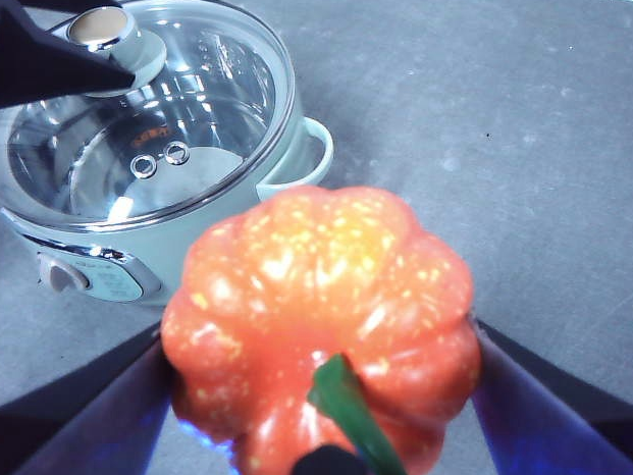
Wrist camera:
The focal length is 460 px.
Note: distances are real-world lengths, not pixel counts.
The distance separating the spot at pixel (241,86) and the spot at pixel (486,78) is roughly 283mm.
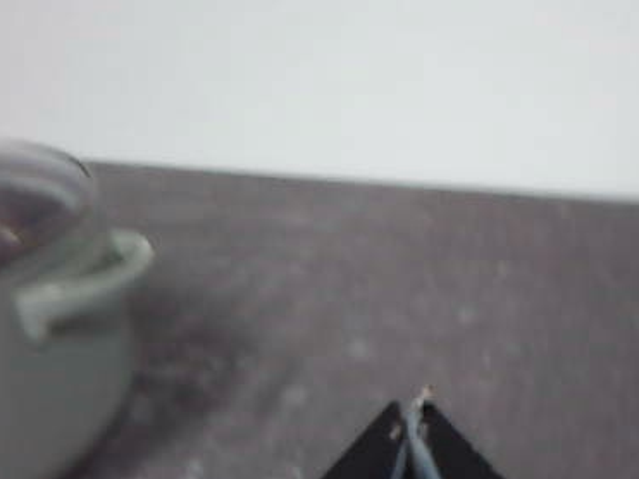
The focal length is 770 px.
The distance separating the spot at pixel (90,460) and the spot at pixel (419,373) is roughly 196mm.
